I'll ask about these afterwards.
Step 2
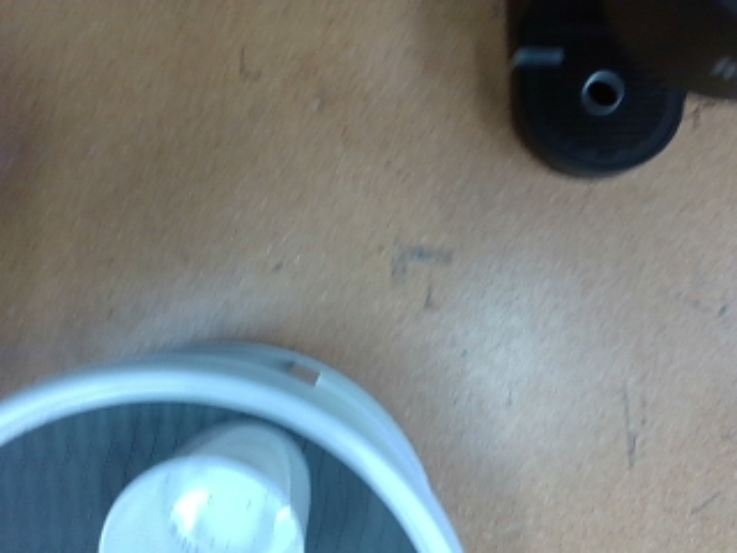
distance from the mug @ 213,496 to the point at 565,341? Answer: 32.4 centimetres.
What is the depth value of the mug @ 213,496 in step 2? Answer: 26.2 centimetres.
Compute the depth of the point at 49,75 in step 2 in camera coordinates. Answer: 51.4 centimetres.
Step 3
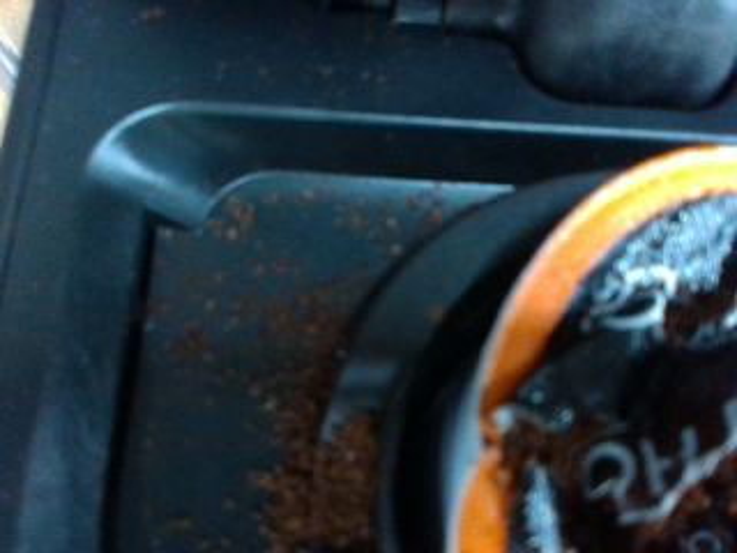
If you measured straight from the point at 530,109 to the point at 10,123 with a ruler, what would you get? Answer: 4.9 centimetres.
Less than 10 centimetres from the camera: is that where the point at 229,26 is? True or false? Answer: True.
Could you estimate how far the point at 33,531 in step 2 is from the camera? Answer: 32.9 centimetres.
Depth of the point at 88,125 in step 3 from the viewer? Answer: 6.5 centimetres.
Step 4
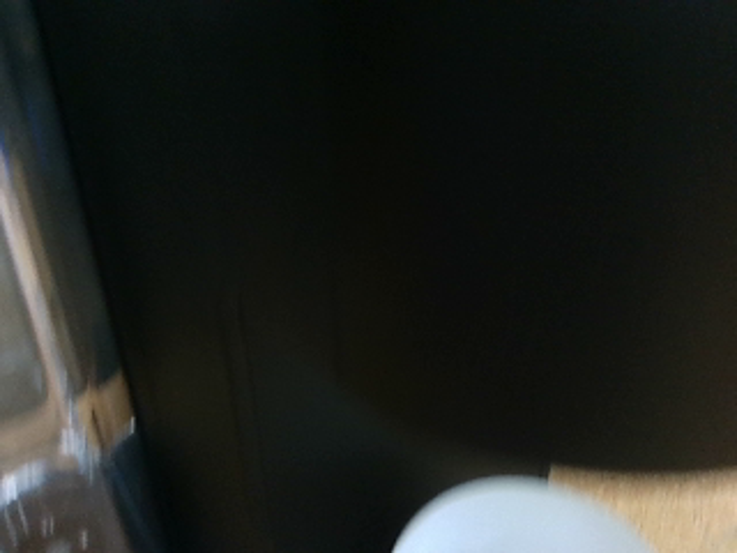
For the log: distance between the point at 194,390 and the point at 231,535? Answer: 5.0 centimetres.
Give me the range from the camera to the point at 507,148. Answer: 7.9 centimetres.
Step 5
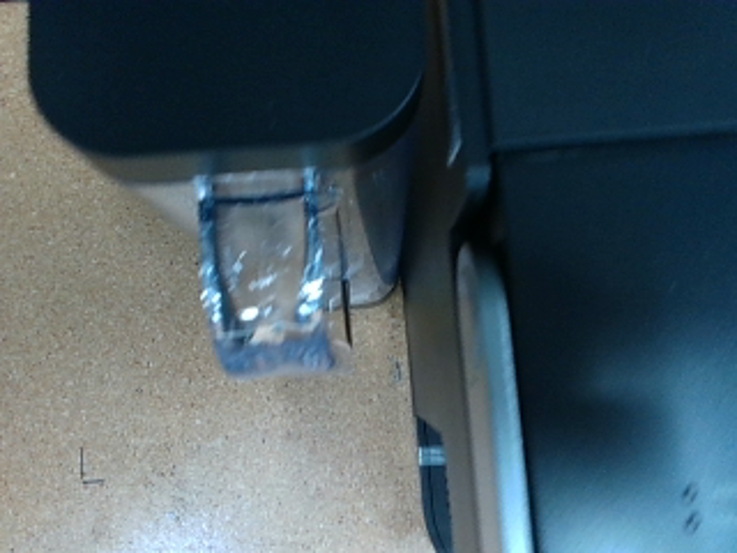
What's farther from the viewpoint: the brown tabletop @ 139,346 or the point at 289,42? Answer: The brown tabletop @ 139,346.
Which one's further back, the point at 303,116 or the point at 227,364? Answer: The point at 227,364.
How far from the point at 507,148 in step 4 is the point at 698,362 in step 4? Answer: 3.6 centimetres.
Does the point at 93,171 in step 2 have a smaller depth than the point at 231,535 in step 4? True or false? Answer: False.
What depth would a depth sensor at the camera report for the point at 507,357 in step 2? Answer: 51.5 centimetres.
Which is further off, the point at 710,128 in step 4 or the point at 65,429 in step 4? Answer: The point at 65,429 in step 4.
